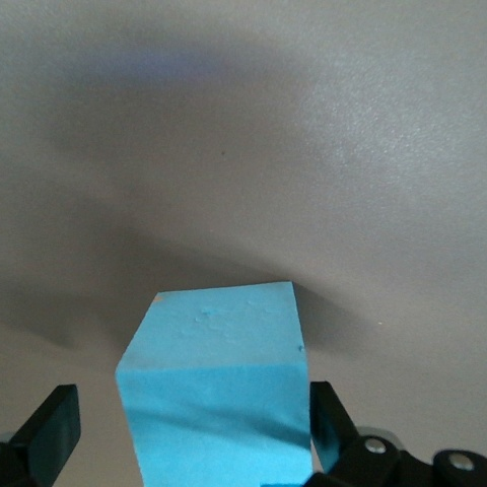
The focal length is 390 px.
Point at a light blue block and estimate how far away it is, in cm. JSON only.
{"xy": [213, 380], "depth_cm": 12.3}
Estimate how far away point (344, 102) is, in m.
0.144
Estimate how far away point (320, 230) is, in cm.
16.1
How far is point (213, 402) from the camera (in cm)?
12.6
